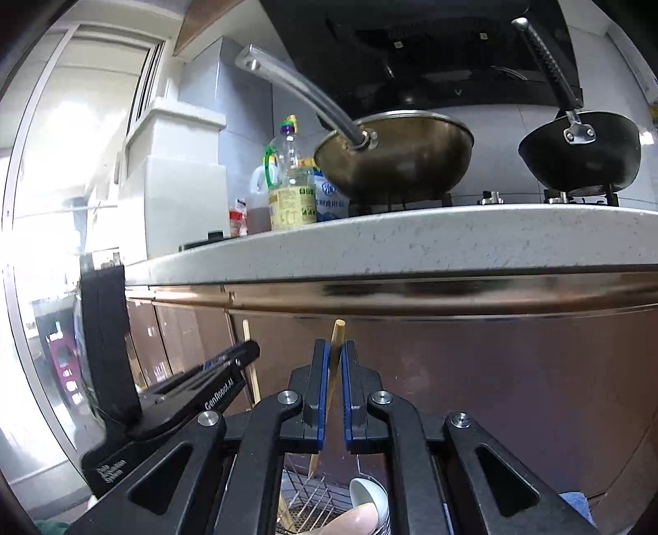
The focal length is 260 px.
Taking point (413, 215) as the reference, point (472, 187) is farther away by forty-five centimetres.
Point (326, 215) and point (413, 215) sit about forty-two centimetres from each other.
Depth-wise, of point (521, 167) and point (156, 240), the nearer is point (156, 240).
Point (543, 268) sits thirteen centimetres from the camera.
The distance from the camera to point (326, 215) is fifty-eight centimetres.
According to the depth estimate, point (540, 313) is fourteen centimetres from the camera.
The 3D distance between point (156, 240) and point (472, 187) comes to seventy-nine centimetres.
